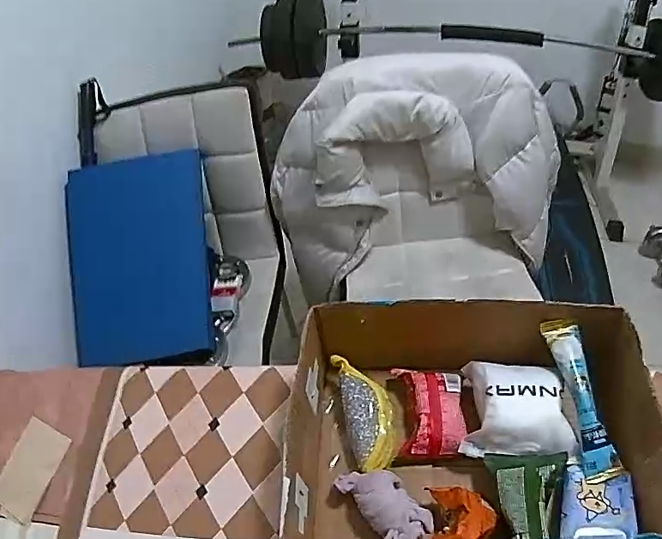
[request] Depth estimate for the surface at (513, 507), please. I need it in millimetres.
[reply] 399mm.
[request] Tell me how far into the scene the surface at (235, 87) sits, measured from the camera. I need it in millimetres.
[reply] 994mm.
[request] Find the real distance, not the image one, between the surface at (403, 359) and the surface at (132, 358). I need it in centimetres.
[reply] 64.1cm.
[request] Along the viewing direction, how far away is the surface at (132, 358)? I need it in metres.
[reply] 0.985m.
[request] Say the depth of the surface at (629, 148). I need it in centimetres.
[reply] 205.5cm.
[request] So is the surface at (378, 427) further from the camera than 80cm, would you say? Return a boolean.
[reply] False
